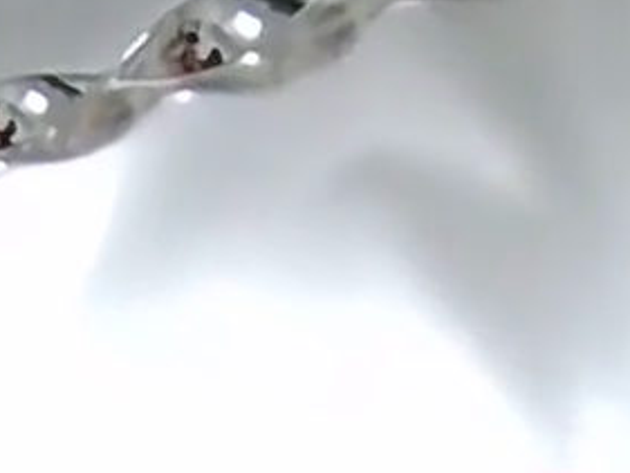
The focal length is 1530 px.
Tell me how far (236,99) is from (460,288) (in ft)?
0.259

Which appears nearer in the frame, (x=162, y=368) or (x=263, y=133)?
(x=162, y=368)

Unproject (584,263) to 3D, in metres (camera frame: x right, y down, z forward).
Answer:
(0.064, 0.006, 0.368)

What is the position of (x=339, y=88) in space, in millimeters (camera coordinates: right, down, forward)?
(6, -39, 400)

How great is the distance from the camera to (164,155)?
0.381m

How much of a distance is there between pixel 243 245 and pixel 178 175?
25 mm

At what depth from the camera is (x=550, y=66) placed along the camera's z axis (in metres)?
0.403

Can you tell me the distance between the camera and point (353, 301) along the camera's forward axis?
364 mm

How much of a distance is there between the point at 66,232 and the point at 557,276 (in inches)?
4.63

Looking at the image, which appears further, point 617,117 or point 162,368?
point 617,117

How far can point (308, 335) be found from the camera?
35.8cm

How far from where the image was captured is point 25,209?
37.1 centimetres

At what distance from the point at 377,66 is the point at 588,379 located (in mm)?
106

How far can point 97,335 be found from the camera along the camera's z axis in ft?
1.150

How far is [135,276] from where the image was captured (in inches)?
14.11

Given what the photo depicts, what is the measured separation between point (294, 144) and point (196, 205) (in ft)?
0.108

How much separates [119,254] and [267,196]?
0.041m

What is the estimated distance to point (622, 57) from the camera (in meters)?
0.402

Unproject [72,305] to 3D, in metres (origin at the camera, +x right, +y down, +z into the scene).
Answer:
(-0.056, 0.016, 0.352)

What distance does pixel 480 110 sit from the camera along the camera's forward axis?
0.396m
